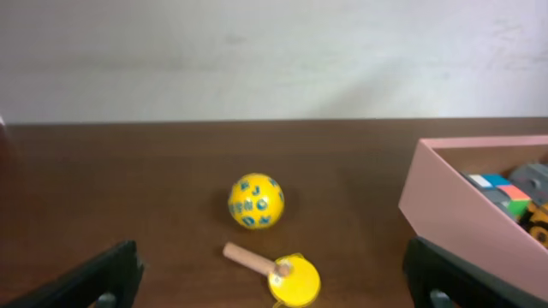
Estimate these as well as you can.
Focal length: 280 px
Which of these two is farther away from the gripper's fingertips: the wooden handle at (235, 252) or the two-by-two colour cube at (505, 195)? -> two-by-two colour cube
The two-by-two colour cube at (505, 195) is fixed in place; which horizontal direction should the yellow lettered ball at (255, 200) be shifted to reach it? -> right
Would a 40 centimeters forward shift leave the gripper's fingertips short of the yellow lettered ball at (255, 200)? -> no
In the image, should the yellow lettered ball at (255, 200) move up or down to reach the wooden handle at (235, 252)? -> down
